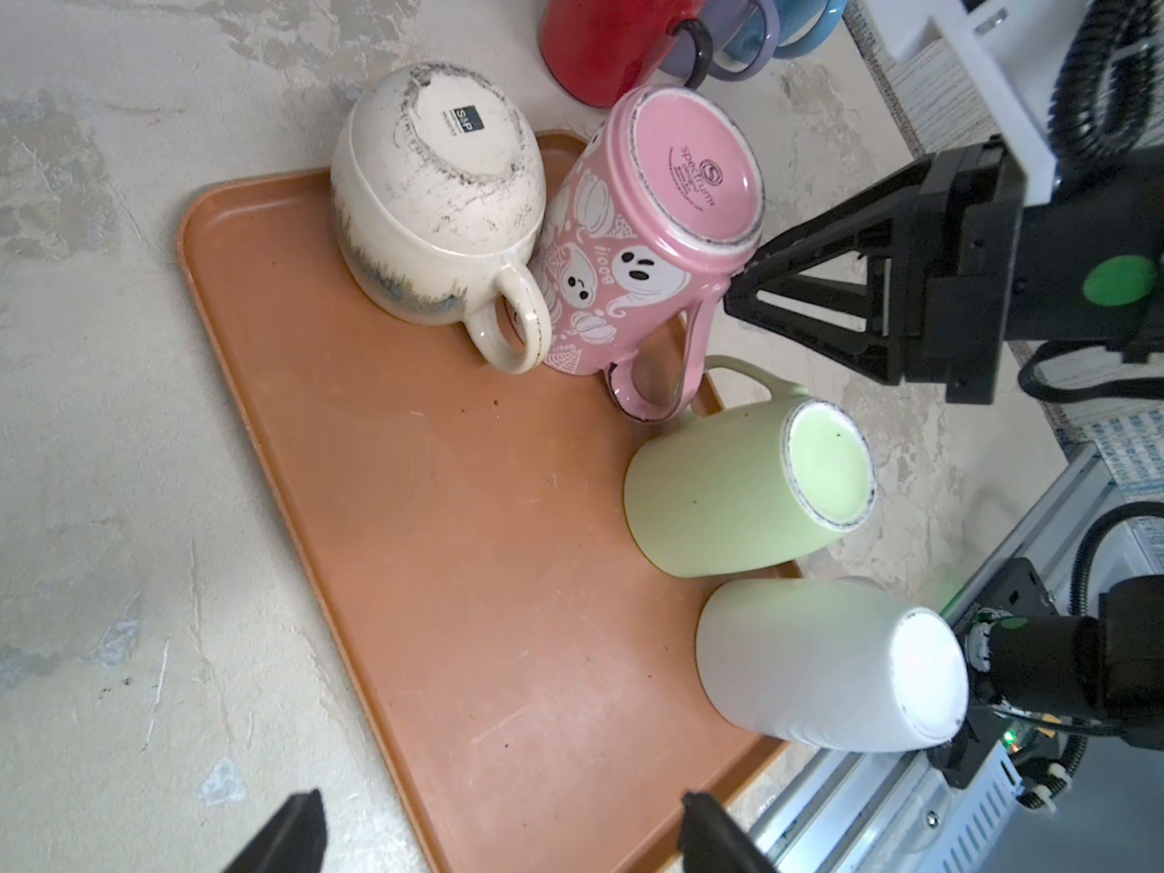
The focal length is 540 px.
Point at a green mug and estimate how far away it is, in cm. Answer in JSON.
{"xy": [747, 491], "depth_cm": 24.7}
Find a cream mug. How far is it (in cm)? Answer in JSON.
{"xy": [438, 191], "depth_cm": 21.8}
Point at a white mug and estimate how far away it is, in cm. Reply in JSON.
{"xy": [831, 666], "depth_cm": 24.8}
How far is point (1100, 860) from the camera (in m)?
0.410
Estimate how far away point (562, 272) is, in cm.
26.6
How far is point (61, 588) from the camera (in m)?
0.217
